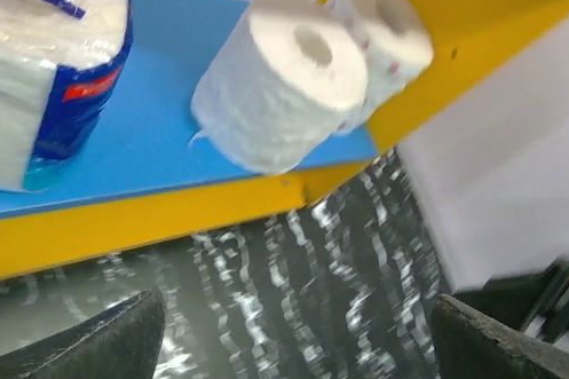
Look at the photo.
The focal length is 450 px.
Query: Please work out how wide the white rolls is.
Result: 10.8 centimeters
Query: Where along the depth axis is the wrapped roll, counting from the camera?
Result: 19.7 centimeters
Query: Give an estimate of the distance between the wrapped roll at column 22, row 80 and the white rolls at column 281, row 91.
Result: 16.7 centimeters
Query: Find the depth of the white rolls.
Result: 31.7 centimeters
